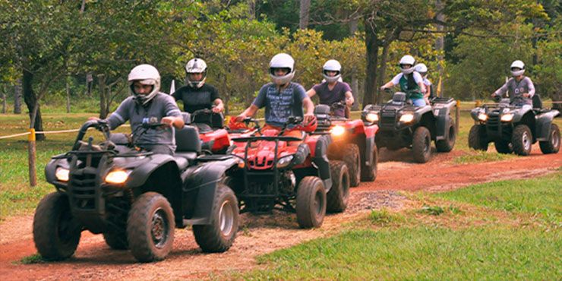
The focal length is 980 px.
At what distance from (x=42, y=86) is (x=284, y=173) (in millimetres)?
16535

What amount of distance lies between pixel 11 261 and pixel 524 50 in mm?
44058

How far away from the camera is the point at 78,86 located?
69688mm

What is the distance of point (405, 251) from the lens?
9.59 m

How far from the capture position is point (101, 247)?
11266 millimetres

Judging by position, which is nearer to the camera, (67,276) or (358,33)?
(67,276)

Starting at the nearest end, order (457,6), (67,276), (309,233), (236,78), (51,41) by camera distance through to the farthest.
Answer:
(67,276)
(309,233)
(51,41)
(457,6)
(236,78)

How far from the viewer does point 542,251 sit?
9.44 m

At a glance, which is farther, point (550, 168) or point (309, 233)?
point (550, 168)

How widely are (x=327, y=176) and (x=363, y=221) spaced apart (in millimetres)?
848

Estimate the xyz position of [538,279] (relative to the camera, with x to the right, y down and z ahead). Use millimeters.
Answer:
(2150, 1156, 8156)

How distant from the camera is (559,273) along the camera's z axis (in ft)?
27.5

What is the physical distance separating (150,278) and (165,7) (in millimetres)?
18222

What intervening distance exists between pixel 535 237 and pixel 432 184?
720cm

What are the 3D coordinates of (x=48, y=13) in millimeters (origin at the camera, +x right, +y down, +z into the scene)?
(-6020, -3290, 25297)

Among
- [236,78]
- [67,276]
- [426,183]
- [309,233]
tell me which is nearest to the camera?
[67,276]

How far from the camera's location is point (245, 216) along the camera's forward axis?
13109 mm

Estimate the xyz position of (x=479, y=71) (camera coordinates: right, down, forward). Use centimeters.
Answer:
(1094, -383, 5391)

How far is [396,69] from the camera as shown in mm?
42781

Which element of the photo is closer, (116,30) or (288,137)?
(288,137)

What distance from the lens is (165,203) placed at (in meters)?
9.84

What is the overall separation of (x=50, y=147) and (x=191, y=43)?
18.5 feet

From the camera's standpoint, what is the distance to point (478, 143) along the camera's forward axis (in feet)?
79.5
